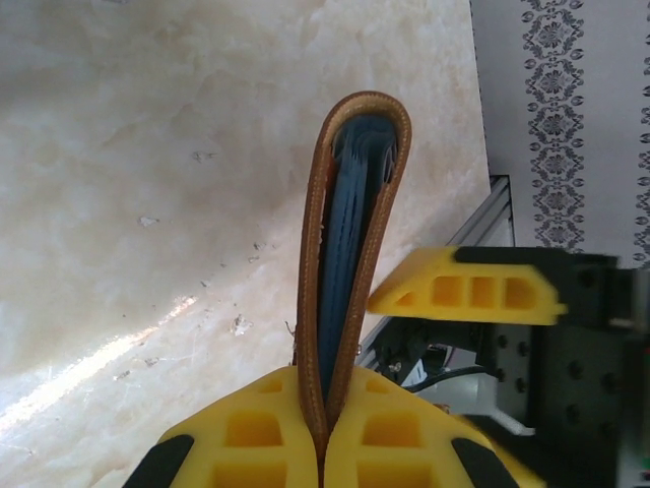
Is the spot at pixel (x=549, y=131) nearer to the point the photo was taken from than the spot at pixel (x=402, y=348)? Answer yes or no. no
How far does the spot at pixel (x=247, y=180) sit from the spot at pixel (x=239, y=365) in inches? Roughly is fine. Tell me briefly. Roughly 5 inches in a straight line.
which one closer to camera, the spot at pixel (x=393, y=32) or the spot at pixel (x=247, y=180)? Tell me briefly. It's the spot at pixel (x=247, y=180).
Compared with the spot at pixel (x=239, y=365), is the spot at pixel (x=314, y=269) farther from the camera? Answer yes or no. no
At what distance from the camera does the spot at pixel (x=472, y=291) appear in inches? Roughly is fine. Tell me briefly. The depth is 5 inches.
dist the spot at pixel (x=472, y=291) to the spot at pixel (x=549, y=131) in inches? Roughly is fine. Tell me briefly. The distance is about 22 inches.
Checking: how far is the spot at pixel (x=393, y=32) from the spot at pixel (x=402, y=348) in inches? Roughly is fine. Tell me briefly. Just about 13 inches.
